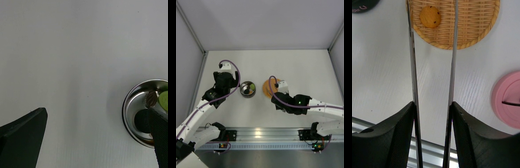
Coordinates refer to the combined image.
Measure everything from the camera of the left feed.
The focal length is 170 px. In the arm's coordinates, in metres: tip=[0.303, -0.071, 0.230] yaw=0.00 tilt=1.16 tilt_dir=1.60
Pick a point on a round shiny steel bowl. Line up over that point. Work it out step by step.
Round shiny steel bowl: pixel (128, 115)
Spot straight below the gripper: (103, 128)
Gap right in the image: about 0.051 m
Gap up in the image: about 0.024 m
Image right, in the arm's axes = (cos(yaw), sin(yaw)) = (cos(0.00), sin(0.00)) = (1.000, 0.000)
Image up, in the arm's axes = (-sin(yaw), cos(yaw)) = (0.000, 1.000)
Move = gap right * image right + gap up * image up = 0.051 * (1.000, 0.000) + 0.024 * (0.000, 1.000) = (0.051, 0.024) m
Goal = tip + move = (0.303, -0.071) + (0.051, 0.024) = (0.354, -0.047) m
Distance to move = sqrt(0.051^2 + 0.024^2) = 0.056 m
Lined up before moving (within 0.02 m)? 0.056 >= 0.02, so no
